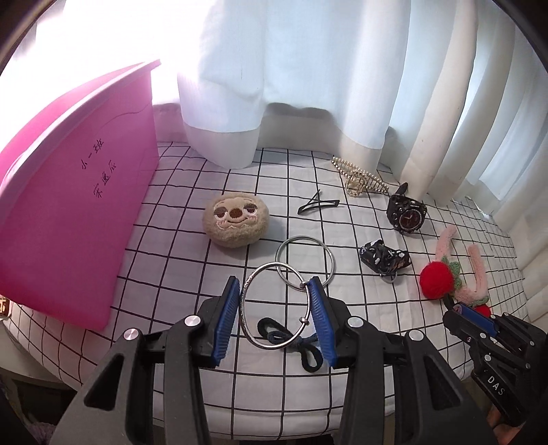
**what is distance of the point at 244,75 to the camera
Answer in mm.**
about 223 mm

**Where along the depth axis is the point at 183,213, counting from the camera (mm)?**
about 267 mm

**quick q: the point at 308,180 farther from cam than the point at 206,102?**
yes

